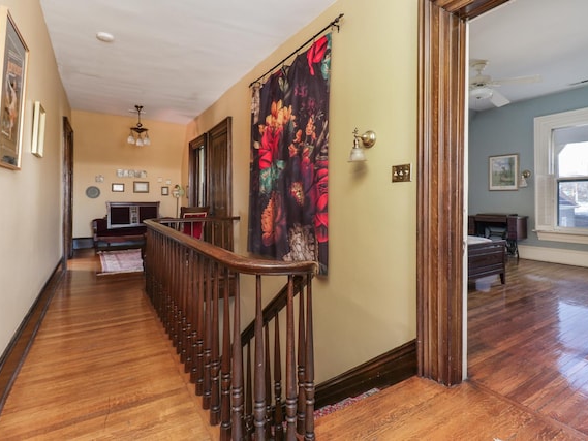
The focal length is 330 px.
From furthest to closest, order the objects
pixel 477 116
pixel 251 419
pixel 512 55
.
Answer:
pixel 477 116 > pixel 512 55 > pixel 251 419

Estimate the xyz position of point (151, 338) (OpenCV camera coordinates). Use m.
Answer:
(-1.11, 0.92, 2.64)

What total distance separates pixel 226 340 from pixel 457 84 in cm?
175

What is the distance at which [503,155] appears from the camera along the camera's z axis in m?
6.09

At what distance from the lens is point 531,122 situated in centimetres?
566

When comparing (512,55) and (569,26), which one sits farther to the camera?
(512,55)

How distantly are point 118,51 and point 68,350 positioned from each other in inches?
126

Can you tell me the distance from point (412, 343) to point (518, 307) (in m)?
2.01

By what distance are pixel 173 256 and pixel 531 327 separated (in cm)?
292

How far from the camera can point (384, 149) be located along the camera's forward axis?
88.0 inches

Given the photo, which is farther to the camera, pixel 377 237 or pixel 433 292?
pixel 377 237

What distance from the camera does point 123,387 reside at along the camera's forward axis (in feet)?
6.41

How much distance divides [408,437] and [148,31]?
392 cm

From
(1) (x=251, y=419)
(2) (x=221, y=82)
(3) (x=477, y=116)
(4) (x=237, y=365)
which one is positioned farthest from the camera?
(3) (x=477, y=116)

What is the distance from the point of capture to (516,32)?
3463 millimetres

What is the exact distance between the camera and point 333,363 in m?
2.77

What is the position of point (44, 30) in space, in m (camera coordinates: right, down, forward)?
(-2.36, -1.80, 3.22)

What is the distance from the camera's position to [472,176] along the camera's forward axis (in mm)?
6689

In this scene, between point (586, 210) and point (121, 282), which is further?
point (586, 210)

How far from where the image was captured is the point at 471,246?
3.82 meters

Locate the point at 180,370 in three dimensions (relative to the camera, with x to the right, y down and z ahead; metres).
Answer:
(-0.72, 0.96, 2.15)

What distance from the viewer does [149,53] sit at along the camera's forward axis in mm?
3849

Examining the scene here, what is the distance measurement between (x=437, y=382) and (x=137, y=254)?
6.23 meters
